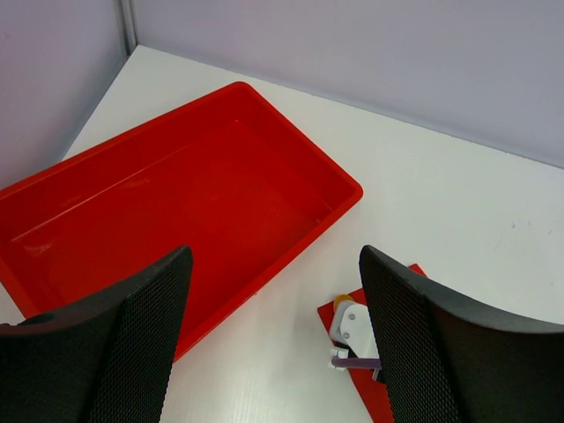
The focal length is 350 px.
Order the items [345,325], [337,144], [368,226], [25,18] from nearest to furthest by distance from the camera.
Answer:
[345,325]
[25,18]
[368,226]
[337,144]

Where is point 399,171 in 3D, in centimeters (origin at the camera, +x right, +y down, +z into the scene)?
(22.8, -8.2, 67.4)

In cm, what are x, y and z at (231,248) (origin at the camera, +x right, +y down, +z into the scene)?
(-7.6, 5.2, 51.3)

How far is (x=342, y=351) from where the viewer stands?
34.5 centimetres

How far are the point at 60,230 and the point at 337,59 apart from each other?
0.563 metres

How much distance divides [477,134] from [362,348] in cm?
64.8

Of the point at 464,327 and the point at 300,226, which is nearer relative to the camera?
the point at 464,327

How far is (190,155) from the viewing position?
581 millimetres

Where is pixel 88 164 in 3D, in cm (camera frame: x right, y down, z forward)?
(-26.6, -6.7, 46.9)

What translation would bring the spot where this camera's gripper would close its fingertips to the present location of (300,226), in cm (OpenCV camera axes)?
(3.1, 0.2, 40.7)

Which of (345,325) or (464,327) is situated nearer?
(464,327)

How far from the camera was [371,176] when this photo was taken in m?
0.652

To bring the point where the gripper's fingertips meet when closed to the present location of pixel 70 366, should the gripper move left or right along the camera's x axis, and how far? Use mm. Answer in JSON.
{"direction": "left", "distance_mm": 36}

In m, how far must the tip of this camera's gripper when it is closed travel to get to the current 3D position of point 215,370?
0.344

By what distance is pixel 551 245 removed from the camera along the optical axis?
2.169 ft

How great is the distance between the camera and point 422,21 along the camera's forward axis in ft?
1.932

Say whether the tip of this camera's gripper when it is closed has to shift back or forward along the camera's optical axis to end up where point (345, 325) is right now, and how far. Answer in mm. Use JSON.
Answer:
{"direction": "forward", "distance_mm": 197}

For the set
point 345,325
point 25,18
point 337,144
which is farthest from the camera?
point 337,144

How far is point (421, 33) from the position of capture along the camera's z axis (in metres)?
0.606

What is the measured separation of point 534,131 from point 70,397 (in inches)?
36.36

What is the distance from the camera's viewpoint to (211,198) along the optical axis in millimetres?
549

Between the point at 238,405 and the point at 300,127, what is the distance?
0.488 meters

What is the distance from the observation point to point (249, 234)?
0.531 m

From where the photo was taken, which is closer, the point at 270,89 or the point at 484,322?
the point at 484,322

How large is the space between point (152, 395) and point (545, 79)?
0.819 m

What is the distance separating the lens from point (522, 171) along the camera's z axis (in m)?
0.755

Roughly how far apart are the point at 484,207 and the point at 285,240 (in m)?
0.415
